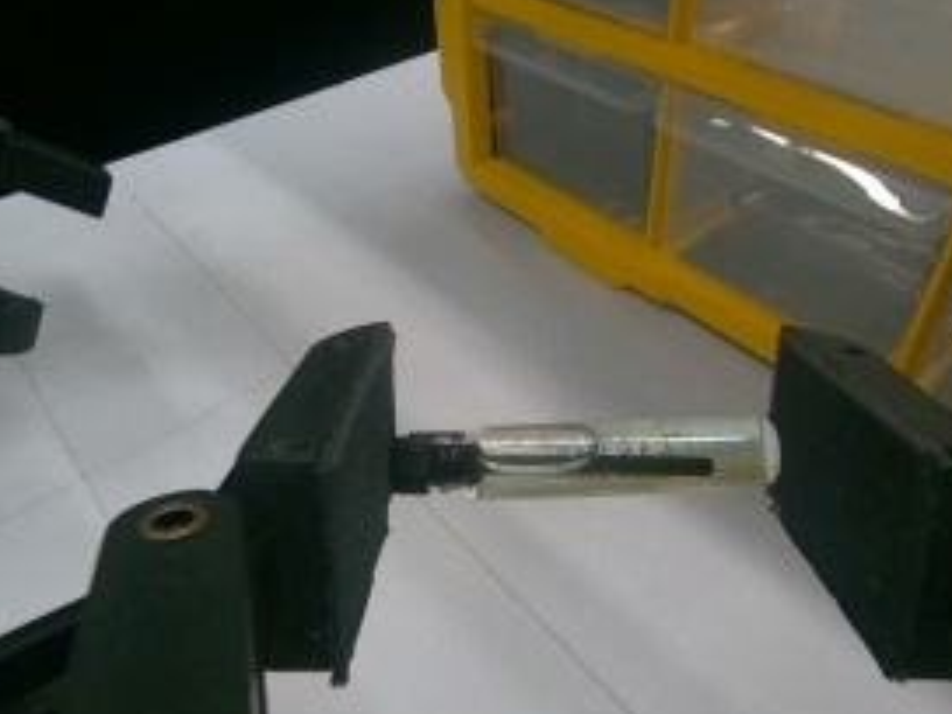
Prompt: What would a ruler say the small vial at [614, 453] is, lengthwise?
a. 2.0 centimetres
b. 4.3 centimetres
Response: b. 4.3 centimetres

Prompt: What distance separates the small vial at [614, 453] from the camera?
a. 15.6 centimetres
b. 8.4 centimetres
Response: b. 8.4 centimetres

